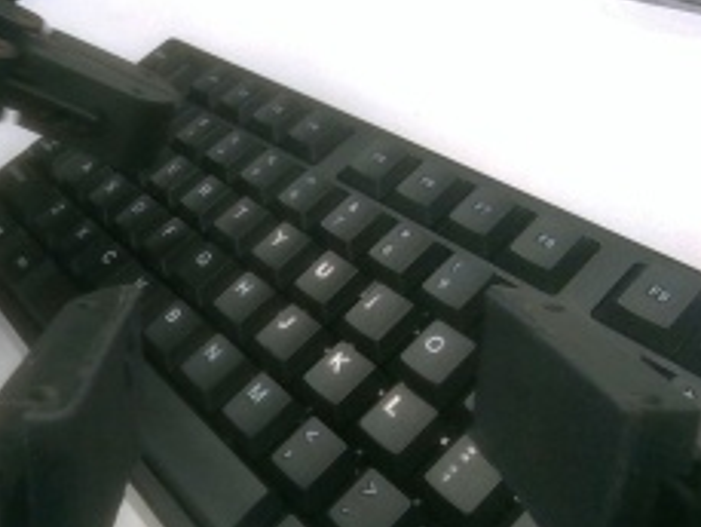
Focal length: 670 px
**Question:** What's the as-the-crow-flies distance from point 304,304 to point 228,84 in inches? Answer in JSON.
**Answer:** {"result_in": 4.3}

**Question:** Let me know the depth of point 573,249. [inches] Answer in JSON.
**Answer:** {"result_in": 6.8}

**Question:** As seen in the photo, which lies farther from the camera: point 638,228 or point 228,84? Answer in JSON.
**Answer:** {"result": "point 228,84"}

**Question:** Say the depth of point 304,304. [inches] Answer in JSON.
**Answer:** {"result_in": 7.1}

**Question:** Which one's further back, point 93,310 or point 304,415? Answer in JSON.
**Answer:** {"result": "point 304,415"}

